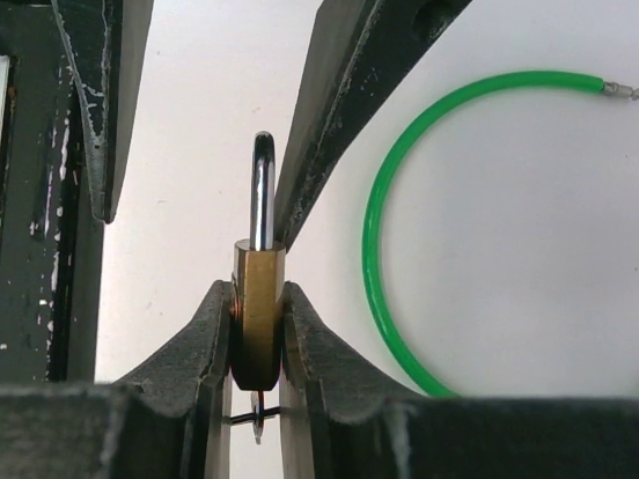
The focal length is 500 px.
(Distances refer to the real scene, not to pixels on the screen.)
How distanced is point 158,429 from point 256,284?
0.066 m

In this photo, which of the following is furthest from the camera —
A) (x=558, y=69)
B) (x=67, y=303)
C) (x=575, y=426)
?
(x=558, y=69)

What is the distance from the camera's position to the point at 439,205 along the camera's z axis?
393mm

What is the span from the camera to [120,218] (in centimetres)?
34.7

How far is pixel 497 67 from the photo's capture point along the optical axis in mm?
423

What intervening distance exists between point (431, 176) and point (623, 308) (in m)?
0.177

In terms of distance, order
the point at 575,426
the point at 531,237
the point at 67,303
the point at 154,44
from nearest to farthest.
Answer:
the point at 575,426 → the point at 67,303 → the point at 154,44 → the point at 531,237

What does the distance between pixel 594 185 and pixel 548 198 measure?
1.64 inches

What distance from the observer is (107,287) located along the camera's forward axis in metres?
0.337

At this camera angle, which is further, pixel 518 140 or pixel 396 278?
pixel 518 140

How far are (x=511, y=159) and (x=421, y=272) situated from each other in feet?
0.391

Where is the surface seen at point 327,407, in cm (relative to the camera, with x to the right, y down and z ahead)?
(0.1, 2.1, 6.4)

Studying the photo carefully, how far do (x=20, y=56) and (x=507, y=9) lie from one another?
15.54 inches

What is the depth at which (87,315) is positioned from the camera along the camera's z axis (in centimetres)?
33.4

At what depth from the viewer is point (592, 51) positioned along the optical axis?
0.442m

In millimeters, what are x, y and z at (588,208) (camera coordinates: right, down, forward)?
(209, -24, 415)

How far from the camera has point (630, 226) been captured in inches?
16.47

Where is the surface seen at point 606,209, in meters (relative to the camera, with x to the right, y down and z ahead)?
(0.223, -0.023, 0.417)

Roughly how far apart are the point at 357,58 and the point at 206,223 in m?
0.267

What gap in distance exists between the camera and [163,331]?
339 millimetres

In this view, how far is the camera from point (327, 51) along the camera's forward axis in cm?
12.4

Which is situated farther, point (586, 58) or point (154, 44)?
point (586, 58)
